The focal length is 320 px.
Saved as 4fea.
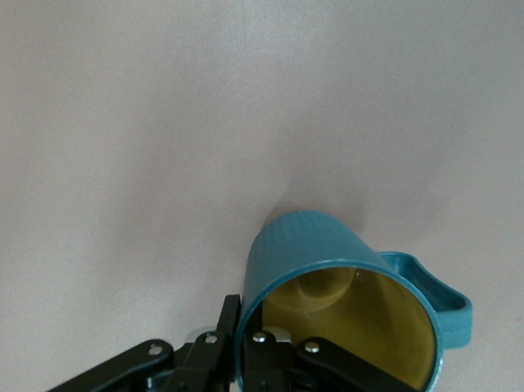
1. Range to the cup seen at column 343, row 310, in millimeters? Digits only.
204
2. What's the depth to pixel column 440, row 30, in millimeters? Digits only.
187
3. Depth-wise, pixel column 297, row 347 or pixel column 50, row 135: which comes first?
pixel column 297, row 347
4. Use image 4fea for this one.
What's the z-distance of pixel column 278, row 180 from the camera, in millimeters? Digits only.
211
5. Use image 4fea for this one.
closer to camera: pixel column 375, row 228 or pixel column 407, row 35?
pixel column 407, row 35
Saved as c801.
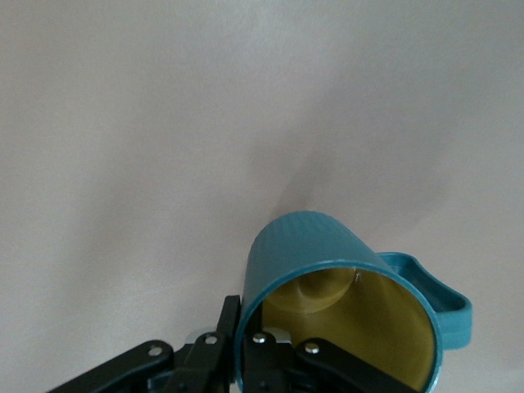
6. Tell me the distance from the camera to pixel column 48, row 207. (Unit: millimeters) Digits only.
244
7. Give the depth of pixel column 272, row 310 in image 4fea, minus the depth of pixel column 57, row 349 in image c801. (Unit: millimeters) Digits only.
-77
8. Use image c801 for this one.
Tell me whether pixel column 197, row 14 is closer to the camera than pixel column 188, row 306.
Yes.
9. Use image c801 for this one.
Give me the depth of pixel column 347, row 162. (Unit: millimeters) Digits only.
233
